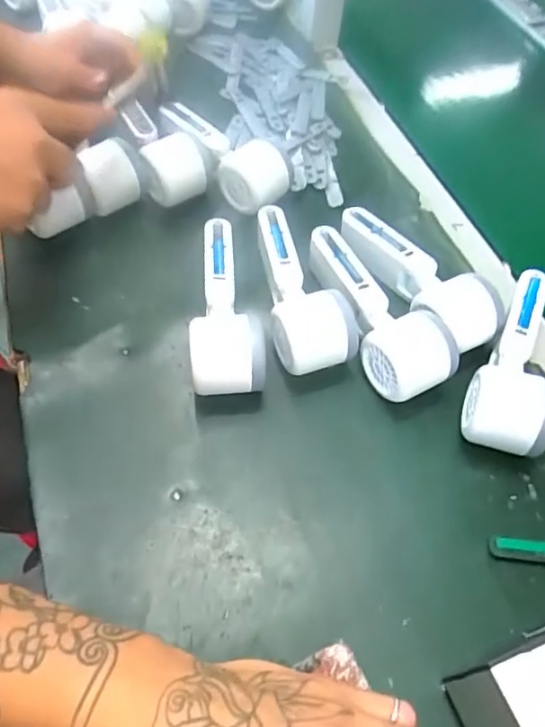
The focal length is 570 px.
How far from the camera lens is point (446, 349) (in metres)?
0.429

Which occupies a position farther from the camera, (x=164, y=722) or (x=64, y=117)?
(x=64, y=117)

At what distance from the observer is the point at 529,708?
0.270 m

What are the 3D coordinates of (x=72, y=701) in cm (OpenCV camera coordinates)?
(-9.0, 15.3, 25.8)

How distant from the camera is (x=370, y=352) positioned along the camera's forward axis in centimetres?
43.6

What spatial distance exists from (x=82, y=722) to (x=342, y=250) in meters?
0.375

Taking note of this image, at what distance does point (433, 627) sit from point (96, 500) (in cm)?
23.9

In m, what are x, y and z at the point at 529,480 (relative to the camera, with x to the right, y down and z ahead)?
(0.190, 0.087, 0.422)

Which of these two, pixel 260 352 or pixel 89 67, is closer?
pixel 260 352

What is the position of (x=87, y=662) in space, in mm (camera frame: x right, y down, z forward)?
(-87, 141, 268)

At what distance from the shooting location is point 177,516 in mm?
394

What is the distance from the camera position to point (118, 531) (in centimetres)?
38.9

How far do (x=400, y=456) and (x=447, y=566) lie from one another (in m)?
0.084

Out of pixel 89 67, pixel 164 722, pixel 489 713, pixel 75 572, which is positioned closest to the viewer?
pixel 164 722

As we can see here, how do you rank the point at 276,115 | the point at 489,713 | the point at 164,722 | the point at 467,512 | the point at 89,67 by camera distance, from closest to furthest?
the point at 164,722
the point at 489,713
the point at 467,512
the point at 89,67
the point at 276,115

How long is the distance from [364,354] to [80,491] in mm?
232

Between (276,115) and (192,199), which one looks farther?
(276,115)

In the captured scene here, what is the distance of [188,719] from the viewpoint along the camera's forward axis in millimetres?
251

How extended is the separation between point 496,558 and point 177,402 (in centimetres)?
25.3

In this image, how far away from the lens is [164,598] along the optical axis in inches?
14.16

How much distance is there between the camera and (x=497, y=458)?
1.409ft

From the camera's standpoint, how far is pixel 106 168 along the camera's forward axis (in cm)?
52.7

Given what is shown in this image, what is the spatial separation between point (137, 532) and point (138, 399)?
0.329ft
